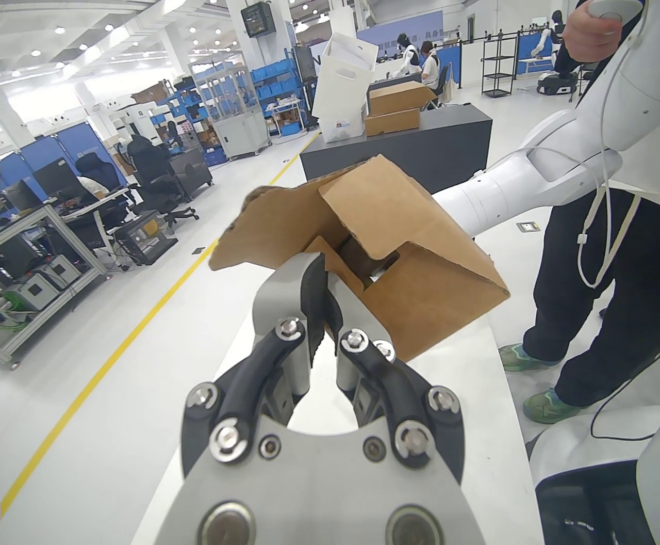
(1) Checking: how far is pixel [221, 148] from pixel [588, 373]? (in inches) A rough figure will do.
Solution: 254 inches
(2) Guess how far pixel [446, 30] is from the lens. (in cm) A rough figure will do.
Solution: 492 centimeters
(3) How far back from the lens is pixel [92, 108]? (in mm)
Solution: 4702 millimeters
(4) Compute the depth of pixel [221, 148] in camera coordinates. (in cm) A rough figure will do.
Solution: 542 centimeters
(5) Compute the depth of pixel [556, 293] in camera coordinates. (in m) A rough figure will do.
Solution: 0.72 meters
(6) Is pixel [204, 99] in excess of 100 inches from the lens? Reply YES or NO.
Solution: YES
